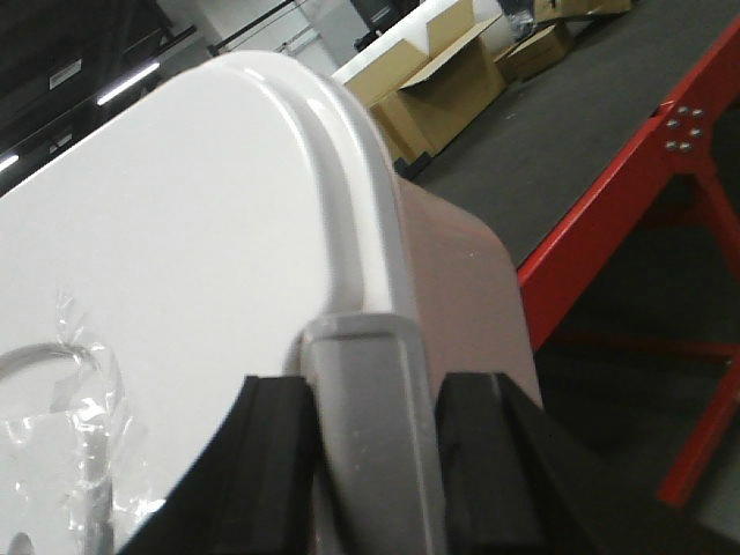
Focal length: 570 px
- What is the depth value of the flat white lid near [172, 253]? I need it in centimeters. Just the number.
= 15.0
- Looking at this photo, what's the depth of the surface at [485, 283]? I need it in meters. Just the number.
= 0.174
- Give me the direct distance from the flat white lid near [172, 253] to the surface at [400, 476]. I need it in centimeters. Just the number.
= 8.7
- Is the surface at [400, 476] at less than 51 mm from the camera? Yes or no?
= No.
